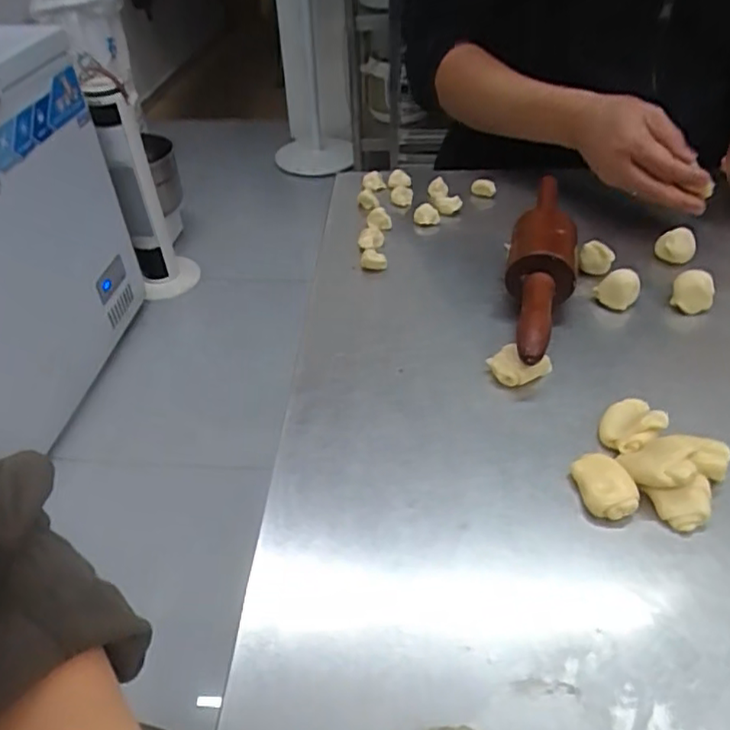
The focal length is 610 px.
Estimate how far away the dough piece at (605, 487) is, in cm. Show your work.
Opposite edges: (591, 453), (621, 520)
Actual span: about 4.9 cm
Apparent span = sqrt((621 - 591)^2 + (520 - 453)^2) = 73 px
Distance from the camera = focal length * actual span / apparent span = 610 * 4.9 / 73 = 40.9 cm
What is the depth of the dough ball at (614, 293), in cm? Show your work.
Opposite edges: (593, 290), (640, 290)
Actual span: about 4.3 cm
Apparent span = 640 - 593 = 47 px
Distance from the camera = focal length * actual span / apparent span = 610 * 4.3 / 47 = 55.8 cm
